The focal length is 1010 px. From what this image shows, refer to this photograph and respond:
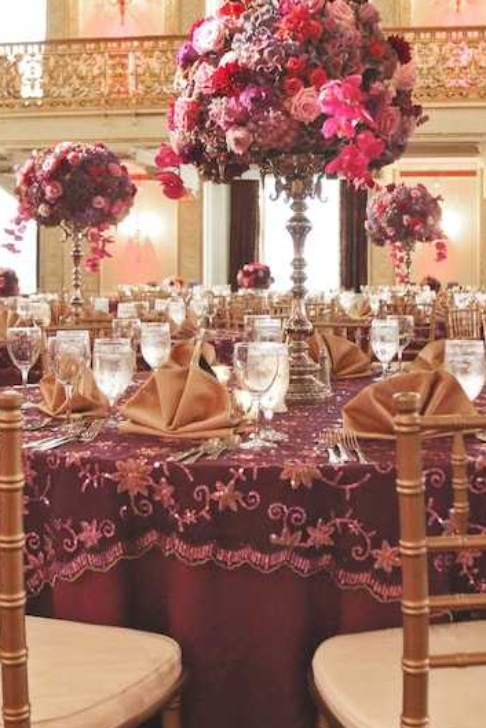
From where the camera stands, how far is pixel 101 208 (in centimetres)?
557

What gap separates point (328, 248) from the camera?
1477 centimetres

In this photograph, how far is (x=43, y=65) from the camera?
12.5m

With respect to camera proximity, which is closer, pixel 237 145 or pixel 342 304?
pixel 237 145

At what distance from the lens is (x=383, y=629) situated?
1880 mm

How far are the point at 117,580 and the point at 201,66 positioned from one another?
135 cm

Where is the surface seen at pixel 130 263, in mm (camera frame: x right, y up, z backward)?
(-1572, 1410, -14114)

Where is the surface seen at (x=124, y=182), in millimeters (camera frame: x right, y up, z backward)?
(-663, 1021, -5641)

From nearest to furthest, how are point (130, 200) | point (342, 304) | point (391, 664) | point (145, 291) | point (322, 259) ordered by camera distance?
point (391, 664)
point (130, 200)
point (342, 304)
point (145, 291)
point (322, 259)

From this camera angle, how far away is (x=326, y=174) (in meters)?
2.67

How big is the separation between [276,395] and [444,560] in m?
0.49

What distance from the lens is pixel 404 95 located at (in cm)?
267

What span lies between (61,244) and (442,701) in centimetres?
1236

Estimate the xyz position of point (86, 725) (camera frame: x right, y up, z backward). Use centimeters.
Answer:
(-24, -55, -160)

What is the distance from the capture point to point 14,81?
41.4 ft

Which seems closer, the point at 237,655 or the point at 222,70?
the point at 237,655

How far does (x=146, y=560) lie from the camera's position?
79.1 inches

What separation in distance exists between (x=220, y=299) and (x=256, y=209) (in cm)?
751

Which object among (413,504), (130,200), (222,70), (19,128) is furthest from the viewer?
(19,128)

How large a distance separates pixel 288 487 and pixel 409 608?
18.1 inches

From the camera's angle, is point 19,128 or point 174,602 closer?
point 174,602

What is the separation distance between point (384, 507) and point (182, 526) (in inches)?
14.8

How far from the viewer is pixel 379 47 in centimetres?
258
